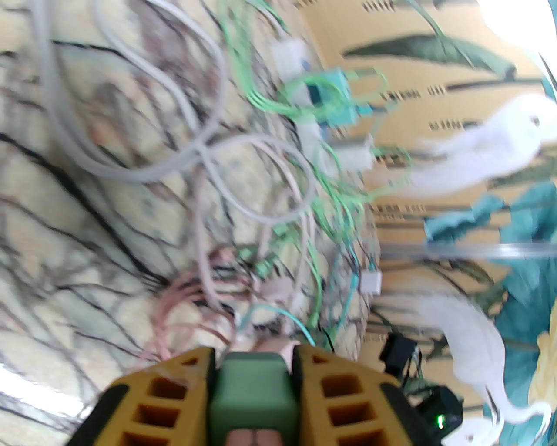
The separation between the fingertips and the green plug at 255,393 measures 2.5 cm.
